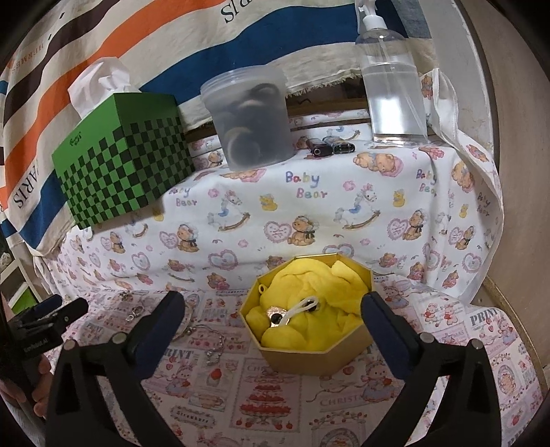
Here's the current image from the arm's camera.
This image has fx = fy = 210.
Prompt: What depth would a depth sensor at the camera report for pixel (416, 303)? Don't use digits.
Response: Seven inches

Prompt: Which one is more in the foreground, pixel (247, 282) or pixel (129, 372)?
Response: Pixel (129, 372)

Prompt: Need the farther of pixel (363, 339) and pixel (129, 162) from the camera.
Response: Pixel (129, 162)

